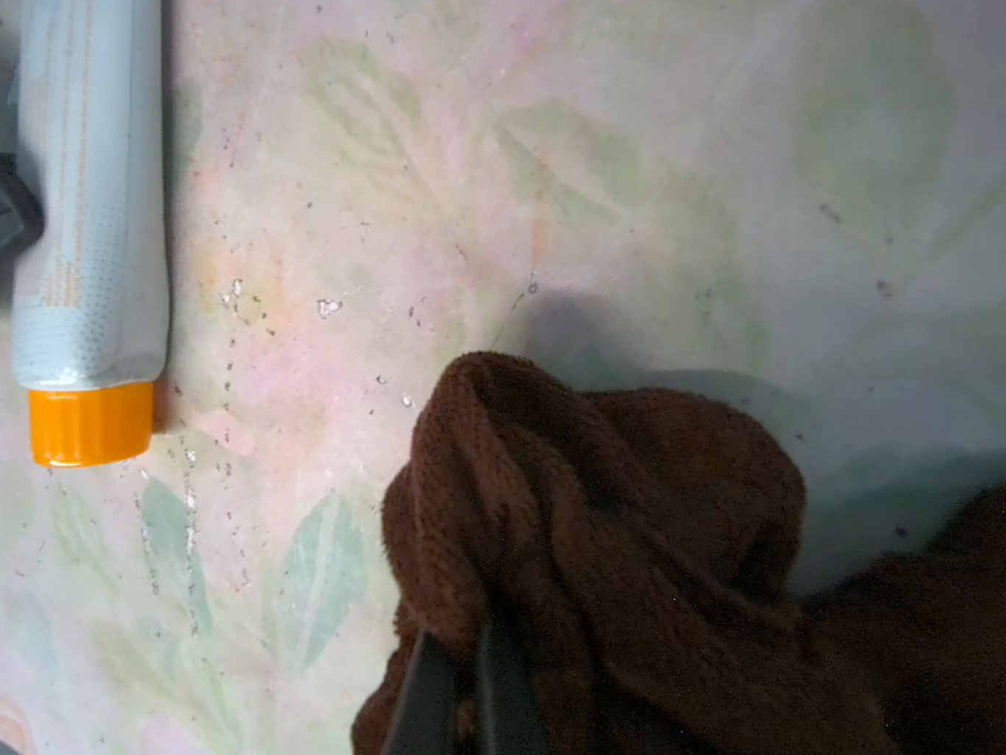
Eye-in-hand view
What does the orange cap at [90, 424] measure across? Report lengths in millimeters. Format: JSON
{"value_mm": 20}
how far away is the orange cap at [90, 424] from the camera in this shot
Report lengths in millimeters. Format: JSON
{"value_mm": 138}
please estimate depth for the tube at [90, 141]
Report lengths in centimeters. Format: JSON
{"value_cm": 13.3}
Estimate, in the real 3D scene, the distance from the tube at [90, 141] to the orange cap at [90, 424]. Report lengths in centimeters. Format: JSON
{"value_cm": 7.2}
